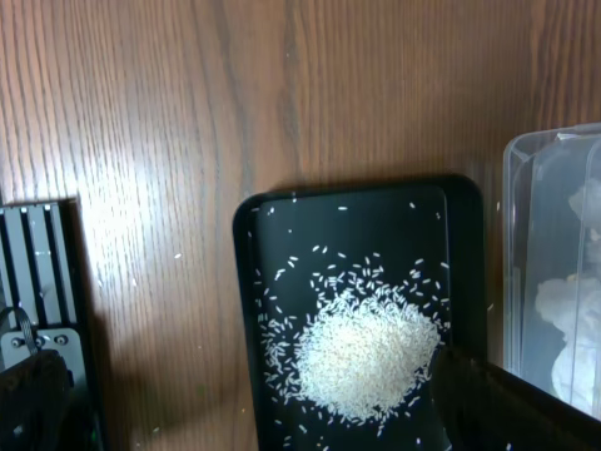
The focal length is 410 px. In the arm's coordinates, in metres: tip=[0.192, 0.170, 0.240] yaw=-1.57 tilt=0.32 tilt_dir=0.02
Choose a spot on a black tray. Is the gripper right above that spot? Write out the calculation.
Black tray: pixel (262, 238)
Going straight down, the gripper lands at: (246, 225)
Gap right in the image ≈ 0.014 m
Gap up in the image ≈ -0.012 m
Image right, in the arm's axes = (cos(yaw), sin(yaw)) = (cos(-1.57), sin(-1.57)) = (0.001, -1.000)
Image up, in the arm's axes = (-sin(yaw), cos(yaw)) = (1.000, 0.001)
Move = gap right · image right + gap up · image up = 0.014 · (0.001, -1.000) + (-0.012) · (1.000, 0.001) = (-0.012, -0.014) m
New position = tip + move = (0.192, 0.170) + (-0.012, -0.014) = (0.180, 0.156) m
Distance to move = √((-0.012)² + (-0.014)²) = 0.018 m
Lined up (within 0.02 m)? 0.018 < 0.02, so yes
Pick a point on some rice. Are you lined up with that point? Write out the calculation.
Rice: pixel (362, 357)
Going straight down, the gripper lands at: (246, 225)
Gap right in the image ≈ 0.104 m
Gap up in the image ≈ -0.118 m
Image right, in the arm's axes = (cos(yaw), sin(yaw)) = (cos(-1.57), sin(-1.57)) = (0.001, -1.000)
Image up, in the arm's axes = (-sin(yaw), cos(yaw)) = (1.000, 0.001)
Move = gap right · image right + gap up · image up = 0.104 · (0.001, -1.000) + (-0.118) · (1.000, 0.001) = (-0.118, -0.104) m
New position = tip + move = (0.192, 0.170) + (-0.118, -0.104) = (0.074, 0.066) m
Distance to move = √((-0.118)² + (-0.104)²) = 0.157 m
Lined up (within 0.02 m)? 0.157 ≥ 0.02, so no
